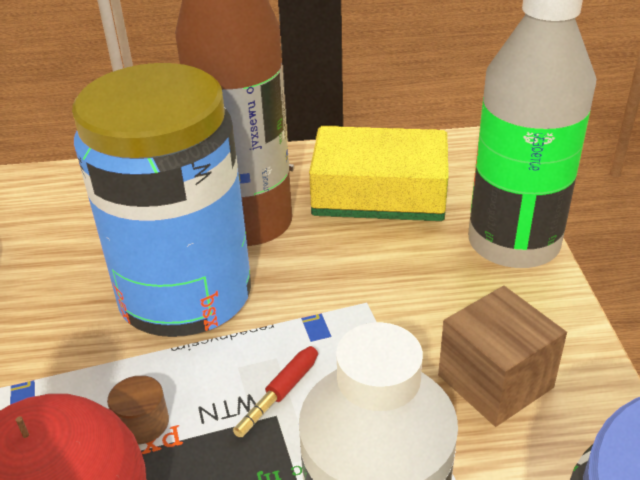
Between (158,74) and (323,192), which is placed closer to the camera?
(158,74)

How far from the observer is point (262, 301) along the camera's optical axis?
474 millimetres

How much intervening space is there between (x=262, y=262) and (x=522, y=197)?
166 millimetres

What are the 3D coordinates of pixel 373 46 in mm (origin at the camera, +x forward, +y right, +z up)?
(2577, 176, 636)

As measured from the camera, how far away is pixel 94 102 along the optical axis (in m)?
0.389

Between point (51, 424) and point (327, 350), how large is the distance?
0.169m

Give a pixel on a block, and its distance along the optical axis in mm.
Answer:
(500, 354), 378 mm

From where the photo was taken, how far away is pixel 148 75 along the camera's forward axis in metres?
0.410

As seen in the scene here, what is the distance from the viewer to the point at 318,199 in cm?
52.8

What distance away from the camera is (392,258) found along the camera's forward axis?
501 mm

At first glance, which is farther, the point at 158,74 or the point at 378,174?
the point at 378,174

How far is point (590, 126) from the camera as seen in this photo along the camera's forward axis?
214.9 centimetres

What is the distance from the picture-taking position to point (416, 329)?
452 mm

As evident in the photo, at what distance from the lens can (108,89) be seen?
399 mm

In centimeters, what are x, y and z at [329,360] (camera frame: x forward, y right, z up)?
(43.5, 0.5, -6.7)

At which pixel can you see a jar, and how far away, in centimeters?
(165, 196), 38.5 centimeters

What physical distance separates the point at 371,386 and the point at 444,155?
28.9 cm

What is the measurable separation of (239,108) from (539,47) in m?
0.168

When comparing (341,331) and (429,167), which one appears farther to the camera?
(429,167)
